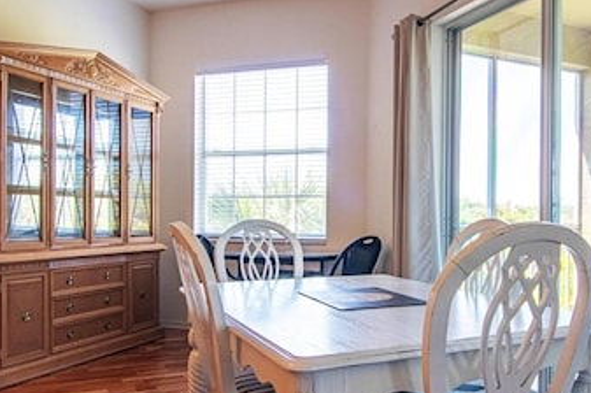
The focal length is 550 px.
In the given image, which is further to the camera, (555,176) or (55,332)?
(55,332)

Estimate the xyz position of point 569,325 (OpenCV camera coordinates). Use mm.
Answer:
(675, 318, 1271)

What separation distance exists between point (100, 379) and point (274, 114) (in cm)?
240

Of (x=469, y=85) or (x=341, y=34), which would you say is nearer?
(x=469, y=85)

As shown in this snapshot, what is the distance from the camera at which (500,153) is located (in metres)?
3.29

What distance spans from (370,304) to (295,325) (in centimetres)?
38

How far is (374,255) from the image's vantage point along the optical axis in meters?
3.95

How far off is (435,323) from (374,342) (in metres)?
0.24

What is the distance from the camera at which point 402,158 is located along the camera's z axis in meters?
3.63

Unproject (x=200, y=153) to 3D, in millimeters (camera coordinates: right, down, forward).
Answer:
(-791, -365, 4981)

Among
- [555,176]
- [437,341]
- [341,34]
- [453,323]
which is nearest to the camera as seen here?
[437,341]

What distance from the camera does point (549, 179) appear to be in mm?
2734

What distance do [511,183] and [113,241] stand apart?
9.21ft

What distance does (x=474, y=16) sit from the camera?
11.3ft

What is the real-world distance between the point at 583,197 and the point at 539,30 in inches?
36.9

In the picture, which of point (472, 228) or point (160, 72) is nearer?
point (472, 228)

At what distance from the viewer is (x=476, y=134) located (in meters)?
3.53

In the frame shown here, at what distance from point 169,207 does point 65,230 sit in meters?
1.24

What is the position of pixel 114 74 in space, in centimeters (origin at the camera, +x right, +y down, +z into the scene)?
(-125, -86, 419)

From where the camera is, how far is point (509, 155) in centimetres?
319

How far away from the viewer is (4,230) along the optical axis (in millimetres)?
3450

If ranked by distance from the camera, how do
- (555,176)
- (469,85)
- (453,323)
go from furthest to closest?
(469,85)
(555,176)
(453,323)

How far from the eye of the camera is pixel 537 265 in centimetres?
117
